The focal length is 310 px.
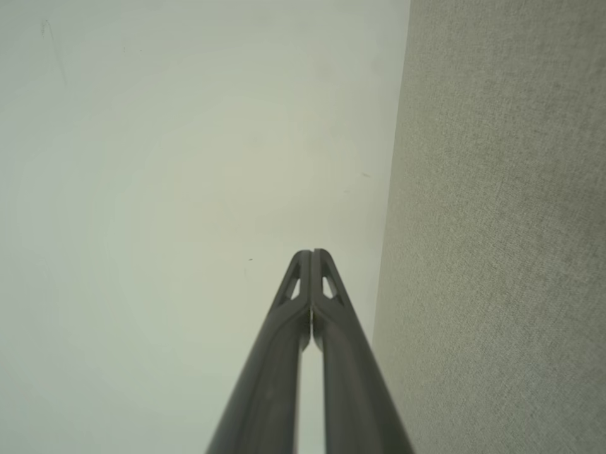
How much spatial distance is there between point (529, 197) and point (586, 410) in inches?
4.49

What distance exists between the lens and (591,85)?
0.132 meters

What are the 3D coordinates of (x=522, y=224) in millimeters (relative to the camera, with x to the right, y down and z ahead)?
(131, -2, 176)

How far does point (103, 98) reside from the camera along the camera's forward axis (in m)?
0.479

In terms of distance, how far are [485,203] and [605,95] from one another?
9.6cm

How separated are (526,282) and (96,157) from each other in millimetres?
574

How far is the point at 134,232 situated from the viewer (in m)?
0.537

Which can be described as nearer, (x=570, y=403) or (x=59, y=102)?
(x=570, y=403)

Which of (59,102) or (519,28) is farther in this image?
(59,102)

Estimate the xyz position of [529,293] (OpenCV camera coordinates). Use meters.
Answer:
(0.133, 0.039, 0.170)

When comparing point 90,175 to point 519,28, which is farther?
point 90,175

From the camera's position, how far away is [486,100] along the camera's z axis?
212 millimetres

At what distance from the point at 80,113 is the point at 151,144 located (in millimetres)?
109

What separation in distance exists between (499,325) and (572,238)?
3.18 inches

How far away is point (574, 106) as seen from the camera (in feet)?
0.463

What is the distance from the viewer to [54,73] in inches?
18.43

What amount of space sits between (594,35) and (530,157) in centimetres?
6.1

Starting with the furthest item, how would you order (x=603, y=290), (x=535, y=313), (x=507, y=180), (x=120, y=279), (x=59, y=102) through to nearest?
(x=120, y=279) > (x=59, y=102) > (x=507, y=180) > (x=535, y=313) > (x=603, y=290)

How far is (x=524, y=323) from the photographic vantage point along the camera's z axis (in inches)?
6.83

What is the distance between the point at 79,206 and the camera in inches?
20.54

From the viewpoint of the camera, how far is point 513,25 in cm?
18.6

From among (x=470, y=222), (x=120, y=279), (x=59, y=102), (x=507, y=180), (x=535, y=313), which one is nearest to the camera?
(x=535, y=313)

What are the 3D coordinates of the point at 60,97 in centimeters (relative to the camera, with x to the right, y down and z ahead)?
(-35.3, -18.9, 48.0)
